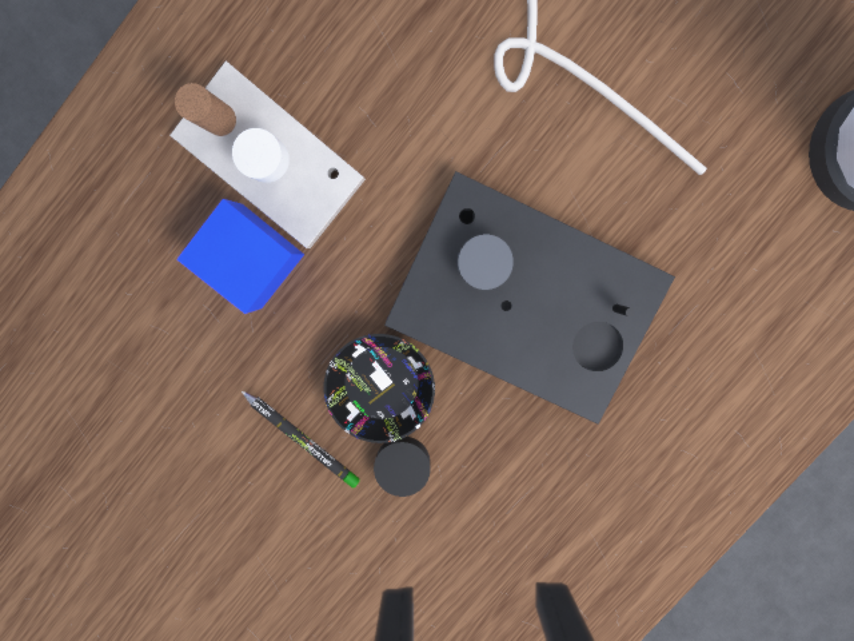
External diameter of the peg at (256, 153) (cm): 3.3
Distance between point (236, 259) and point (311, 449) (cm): 15.3
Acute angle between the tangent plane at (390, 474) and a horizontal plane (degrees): 0
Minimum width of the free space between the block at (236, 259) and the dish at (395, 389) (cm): 6.5
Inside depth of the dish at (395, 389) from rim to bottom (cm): 1.9
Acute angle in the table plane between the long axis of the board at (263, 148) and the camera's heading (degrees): 53
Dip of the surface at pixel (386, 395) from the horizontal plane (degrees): 0
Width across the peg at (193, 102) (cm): 2.3
